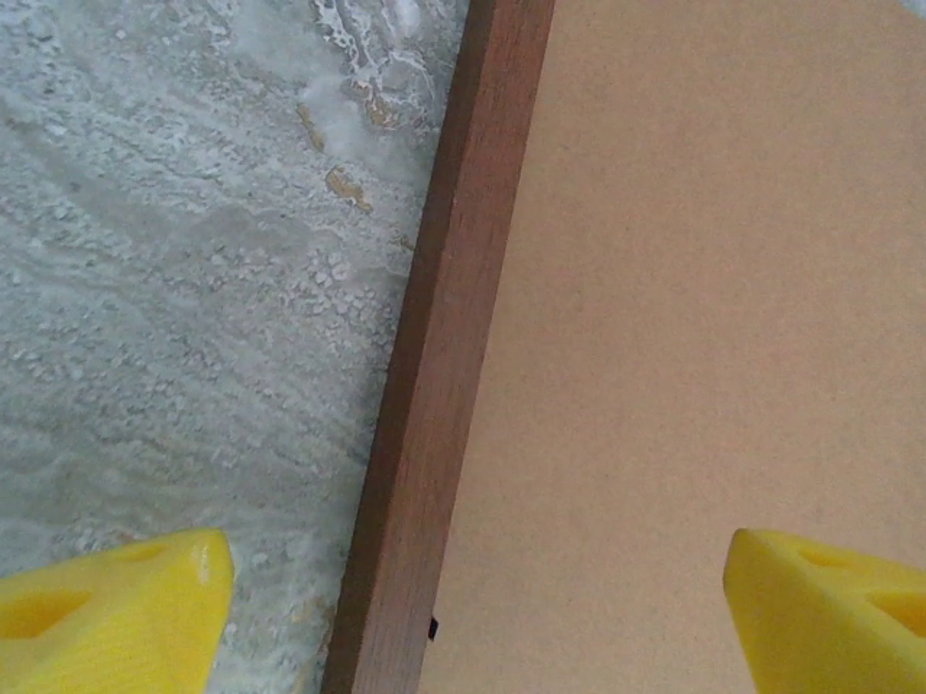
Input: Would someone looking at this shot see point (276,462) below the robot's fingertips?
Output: No.
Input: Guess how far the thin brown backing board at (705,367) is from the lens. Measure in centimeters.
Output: About 16.6 cm.
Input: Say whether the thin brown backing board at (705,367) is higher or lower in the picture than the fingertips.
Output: In the picture, the thin brown backing board at (705,367) appears higher than the fingertips.
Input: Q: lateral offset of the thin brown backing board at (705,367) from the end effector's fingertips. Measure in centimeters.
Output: 6.7 cm right or so.
